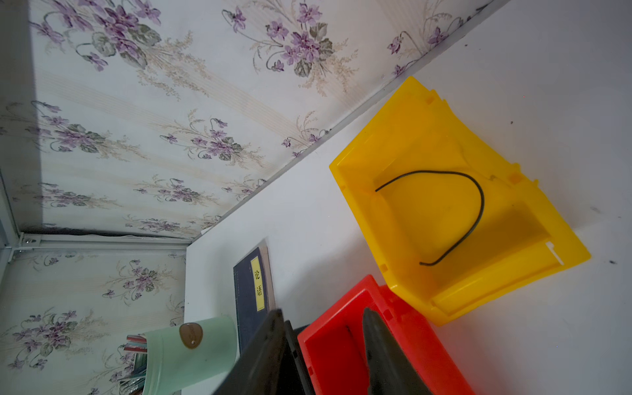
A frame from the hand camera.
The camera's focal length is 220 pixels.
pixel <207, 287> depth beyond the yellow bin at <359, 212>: 388 millimetres
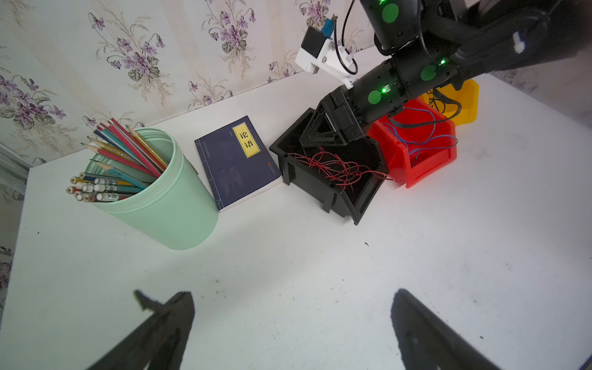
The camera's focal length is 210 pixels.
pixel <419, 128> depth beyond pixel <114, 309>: 110 millimetres
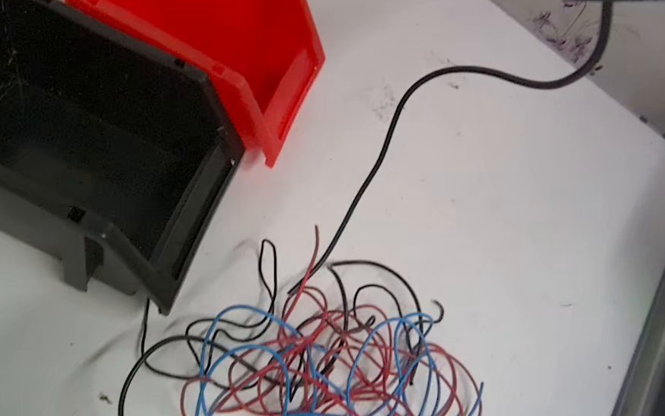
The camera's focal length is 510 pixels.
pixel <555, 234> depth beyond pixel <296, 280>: 115 millimetres
